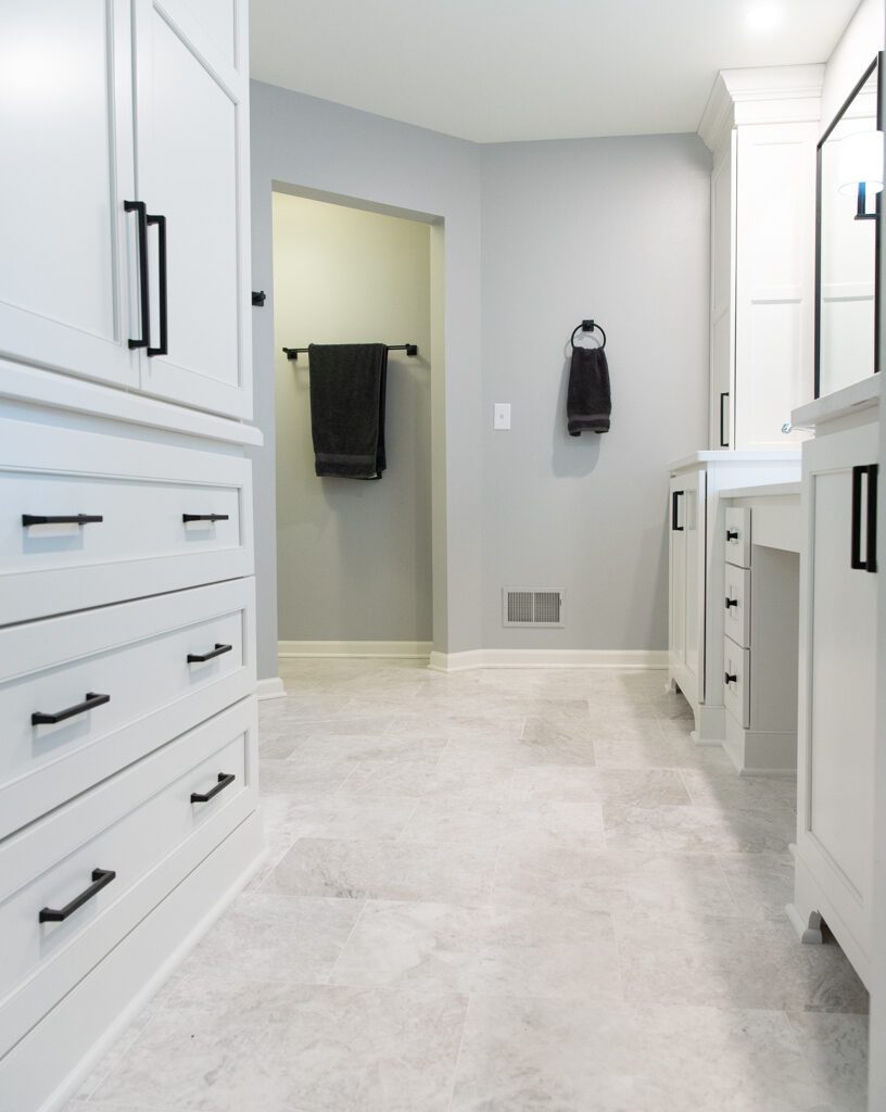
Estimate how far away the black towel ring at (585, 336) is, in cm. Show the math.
Opposite edges: (569, 340), (606, 340)
True size ≈ 16.6 cm
Size in the image = 606 − 569 = 37 px
Focal length ≈ 860 px
Depth = focal length × true size ÷ size in the image = 860 × 16.6 ÷ 37 = 385.8 cm
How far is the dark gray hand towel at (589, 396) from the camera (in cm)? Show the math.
Opposite edges: (580, 346), (579, 435)
True size ≈ 39.1 cm
Size in the image = √((580 − 579)² + (435 − 346)²) = 89 px
Depth = focal length × true size ÷ size in the image = 860 × 39.1 ÷ 89 = 377.8 cm
